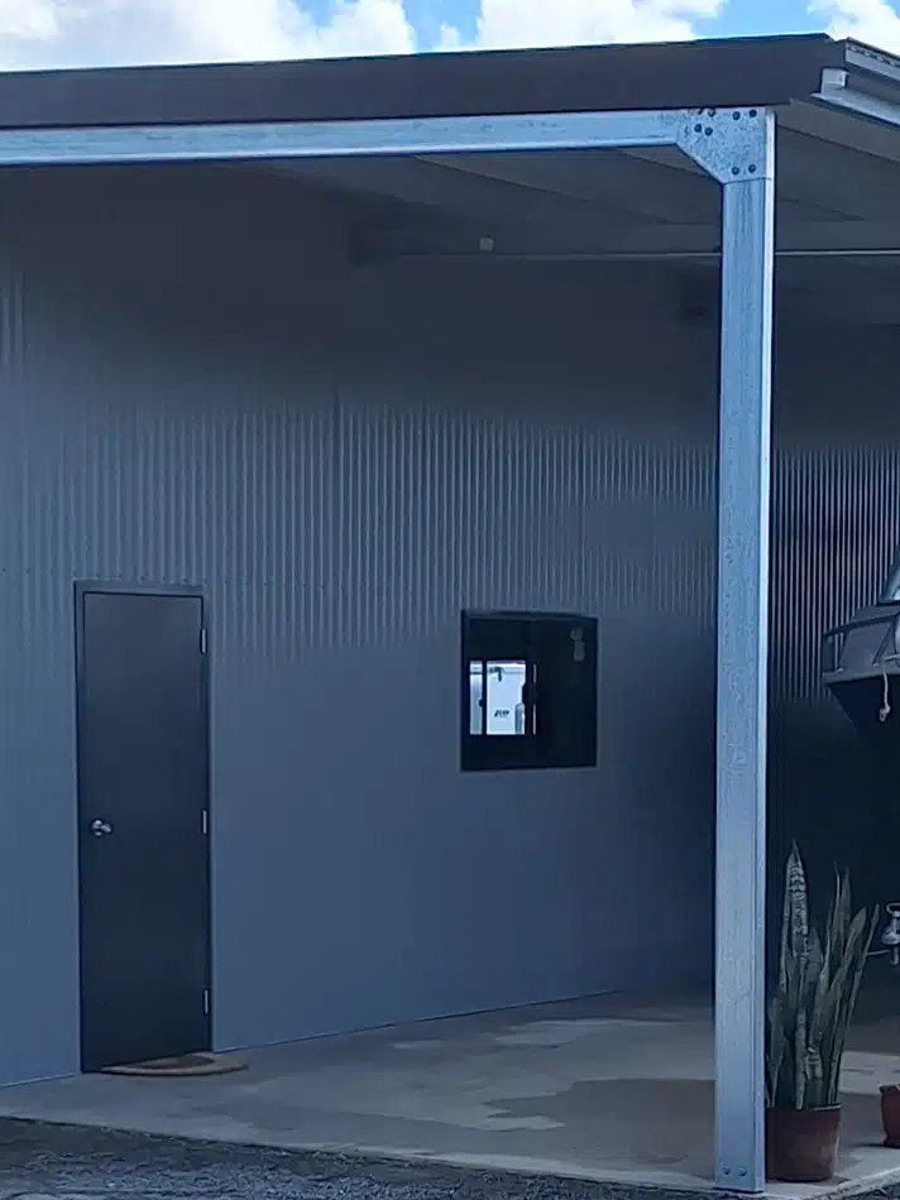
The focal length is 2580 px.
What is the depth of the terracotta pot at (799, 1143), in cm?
900.0
